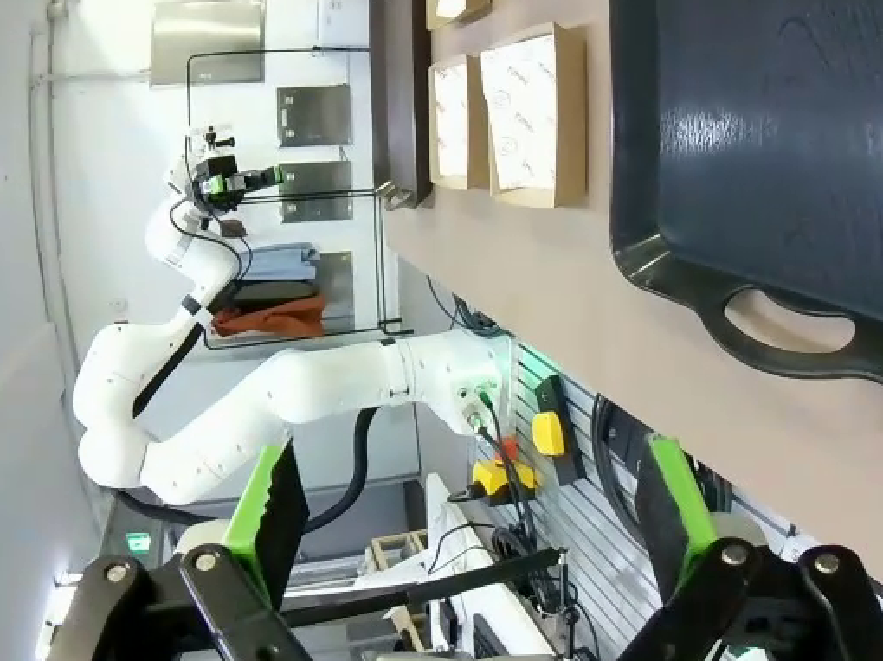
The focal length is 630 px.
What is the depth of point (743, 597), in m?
0.082
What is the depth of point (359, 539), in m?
4.561
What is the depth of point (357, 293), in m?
4.539
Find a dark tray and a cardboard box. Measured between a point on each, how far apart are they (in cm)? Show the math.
Dark tray: at (809, 14), depth ≈ 25.0 cm
Cardboard box: at (459, 120), depth ≈ 68.9 cm
Gap across the image ≈ 17.6 cm
Depth gap = 68.9 − 25.0 = 43.9 cm
Total distance = √(gap across the image² + depth gap²) = √(17.6² + 43.9²) = 47.3 cm
